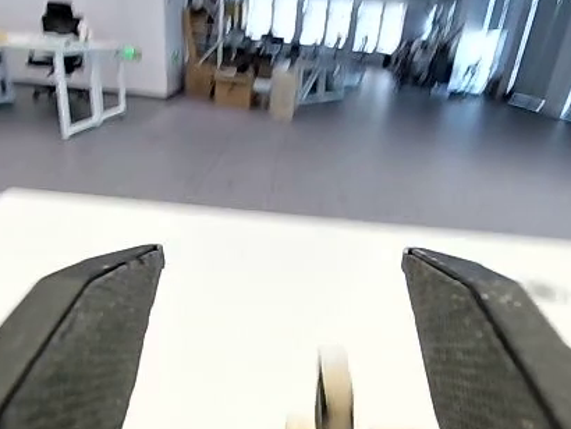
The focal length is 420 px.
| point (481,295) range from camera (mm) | 67 |
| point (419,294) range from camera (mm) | 90 |
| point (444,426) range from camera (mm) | 77 |
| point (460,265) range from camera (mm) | 78 |
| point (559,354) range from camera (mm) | 60 |
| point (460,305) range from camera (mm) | 71 |
